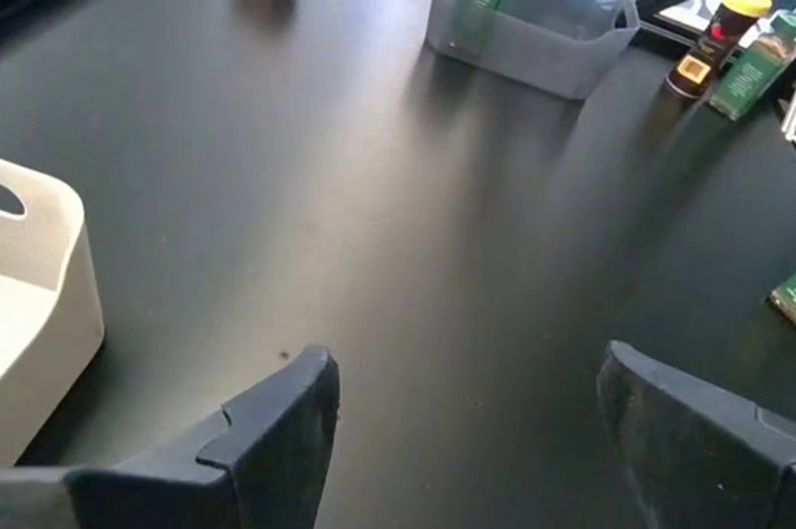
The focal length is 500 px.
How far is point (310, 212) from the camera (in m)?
0.338
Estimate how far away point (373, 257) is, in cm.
32.9
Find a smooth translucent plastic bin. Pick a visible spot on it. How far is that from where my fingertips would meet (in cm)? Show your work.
Where the fingertips would meet: pixel (467, 372), depth ~ 11.0 cm
Smooth translucent plastic bin: pixel (545, 51), depth ~ 48.4 cm
Forward = object depth - fingertip depth = 48.4 - 11.0 = 37.4 cm
Right of the fingertips ~ 11.1 cm
Down from the fingertips ~ -24.5 cm
Distance = sqrt(forward**2 + right**2 + down**2) = sqrt(37.4**2 + 11.1**2 + (-24.5)**2) = 46.1 cm
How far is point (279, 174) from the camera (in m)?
0.352
